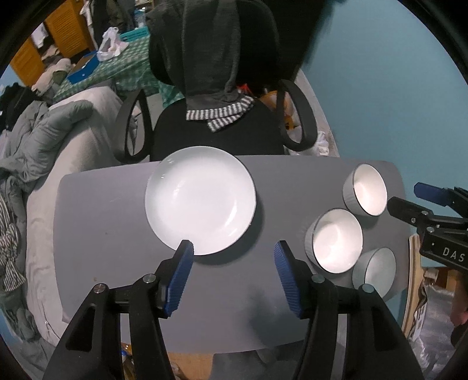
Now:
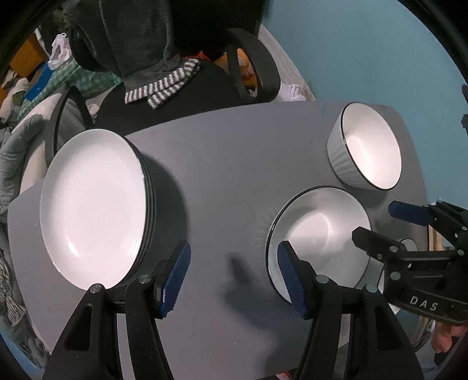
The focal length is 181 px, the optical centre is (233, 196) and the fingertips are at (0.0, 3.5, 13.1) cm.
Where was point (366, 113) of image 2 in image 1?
[370, 170]
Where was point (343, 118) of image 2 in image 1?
[355, 172]
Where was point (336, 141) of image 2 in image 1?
[348, 185]
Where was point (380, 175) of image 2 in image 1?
[373, 207]
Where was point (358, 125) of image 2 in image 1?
[364, 176]
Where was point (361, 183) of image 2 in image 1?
[360, 211]
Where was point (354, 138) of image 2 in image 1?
[360, 184]
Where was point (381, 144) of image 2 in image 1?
[376, 189]
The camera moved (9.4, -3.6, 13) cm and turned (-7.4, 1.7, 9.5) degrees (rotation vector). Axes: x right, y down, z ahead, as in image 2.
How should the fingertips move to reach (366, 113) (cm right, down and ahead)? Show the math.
Same point in image 1: (370, 170)
Lens distortion: too large to triangulate
Estimated depth ≈ 16.8 cm
Right of the camera ≈ 17.4 cm
Down from the camera ≈ -10.9 cm
From the fingertips = (right, down, depth) - fingertips = (17.4, -10.9, 16.8) - (0.0, 3.5, 13.1) = (17.4, -14.4, 3.7) cm
Between the fingers? no
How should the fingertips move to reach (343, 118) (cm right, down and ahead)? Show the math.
Same point in image 1: (355, 172)
Lens distortion: too large to triangulate
Estimated depth ≈ 17.1 cm
Right of the camera ≈ 13.2 cm
Down from the camera ≈ -9.4 cm
From the fingertips = (right, down, depth) - fingertips = (13.2, -9.4, 17.1) - (0.0, 3.5, 13.1) = (13.2, -12.9, 4.0) cm
Between the fingers? no
